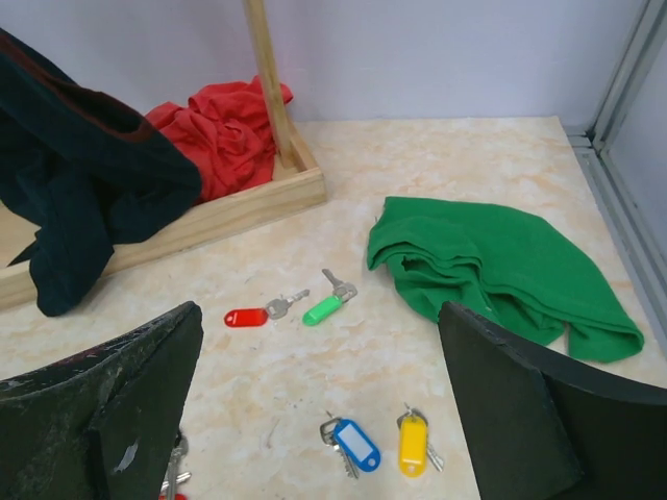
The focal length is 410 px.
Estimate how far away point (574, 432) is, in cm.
7.0
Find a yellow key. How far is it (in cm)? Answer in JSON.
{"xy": [413, 443], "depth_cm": 34.2}
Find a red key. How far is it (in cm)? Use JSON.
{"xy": [237, 318], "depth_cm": 44.6}
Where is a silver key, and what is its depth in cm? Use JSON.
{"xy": [276, 307], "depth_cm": 45.1}
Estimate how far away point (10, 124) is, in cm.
46.8
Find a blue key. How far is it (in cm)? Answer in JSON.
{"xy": [352, 440], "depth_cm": 35.0}
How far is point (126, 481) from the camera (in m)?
0.090
